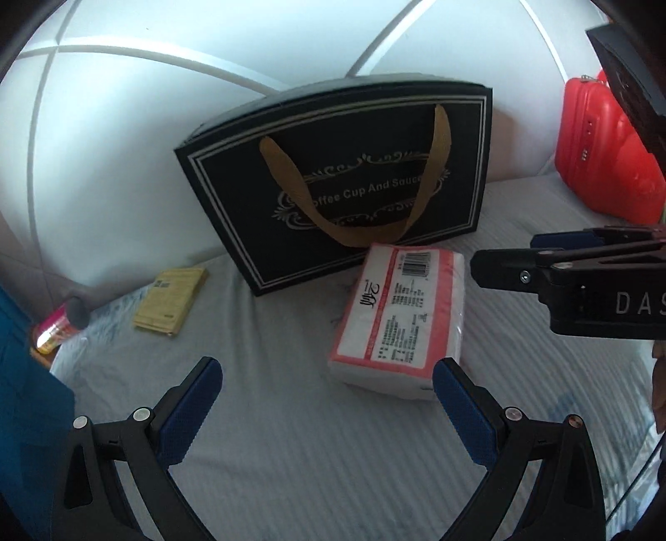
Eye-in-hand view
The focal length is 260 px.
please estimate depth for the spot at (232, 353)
Roughly 24.0 cm.
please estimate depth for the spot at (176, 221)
Roughly 31.4 cm.
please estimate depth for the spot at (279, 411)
Roughly 19.5 cm.
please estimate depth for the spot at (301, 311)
Roughly 25.8 cm.
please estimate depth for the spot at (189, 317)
Roughly 28.3 cm.
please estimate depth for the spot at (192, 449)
Roughly 17.8 cm.
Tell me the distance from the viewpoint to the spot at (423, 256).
Roughly 20.0 cm.
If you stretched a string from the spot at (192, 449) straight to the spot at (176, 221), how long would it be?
Roughly 29.4 cm.
